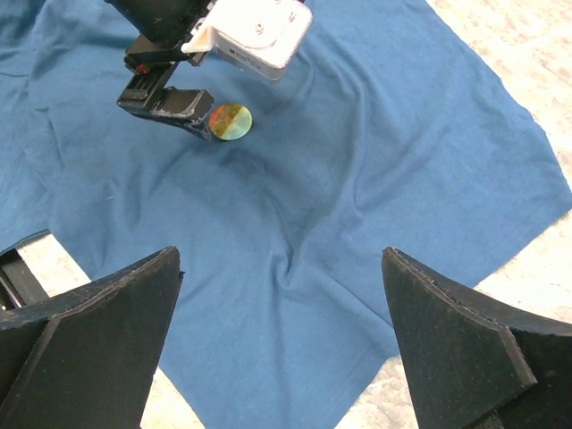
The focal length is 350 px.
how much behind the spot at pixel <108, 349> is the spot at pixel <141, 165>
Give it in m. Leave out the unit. 0.251
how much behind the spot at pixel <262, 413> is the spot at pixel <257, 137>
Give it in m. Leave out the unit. 0.057
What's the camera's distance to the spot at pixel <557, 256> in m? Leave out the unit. 0.349
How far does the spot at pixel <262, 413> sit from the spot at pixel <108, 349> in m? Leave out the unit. 0.250
